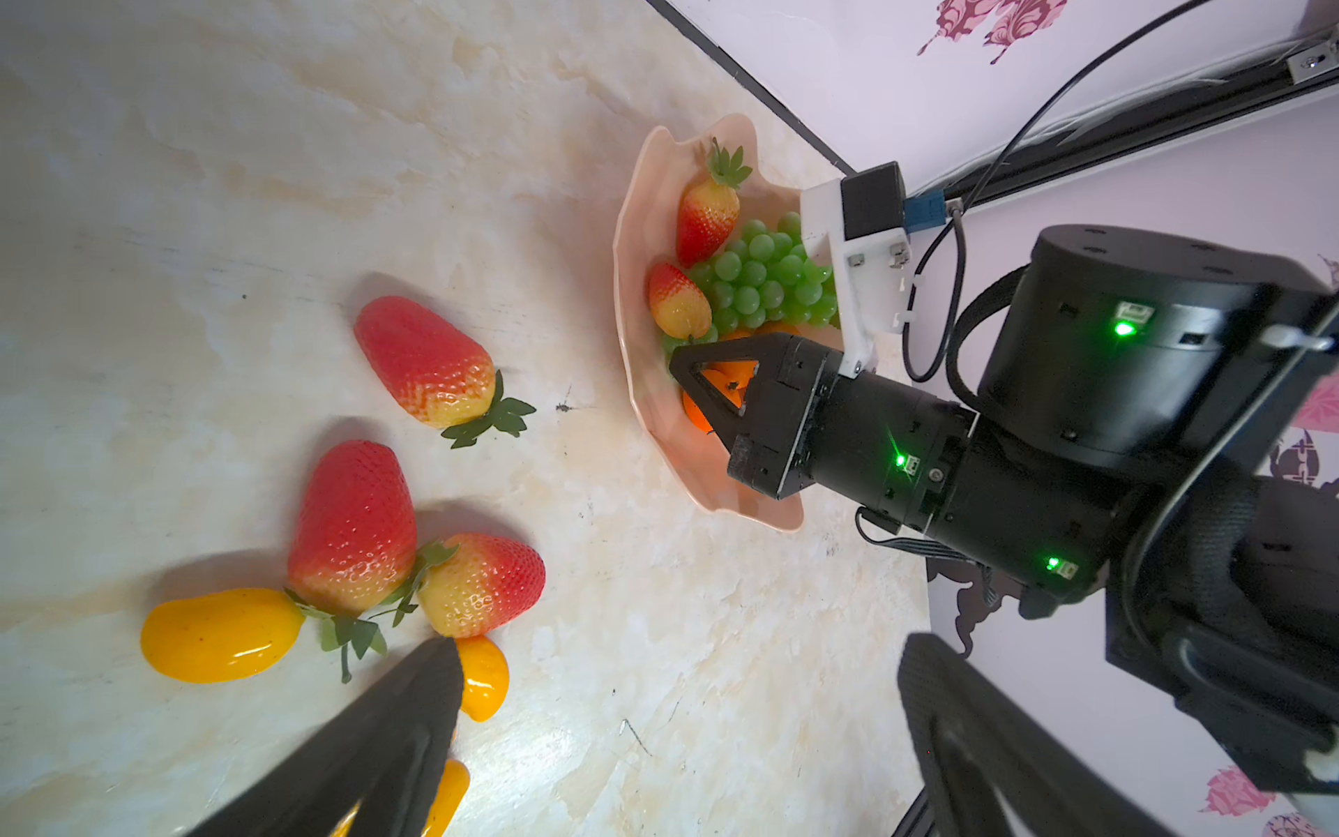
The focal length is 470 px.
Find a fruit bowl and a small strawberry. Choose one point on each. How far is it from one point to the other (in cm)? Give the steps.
Fruit bowl: pixel (667, 169), depth ≈ 27.8 cm
Small strawberry: pixel (485, 585), depth ≈ 19.8 cm
Difference across the image ≈ 21.6 cm
Depth difference = 27.8 − 19.8 = 8.0 cm
Straight-line distance = √(difference across the image² + depth difference²) = √(21.6² + 8.0²) = 23.0 cm
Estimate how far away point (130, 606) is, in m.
0.15
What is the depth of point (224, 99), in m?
0.18
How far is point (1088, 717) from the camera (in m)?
0.58
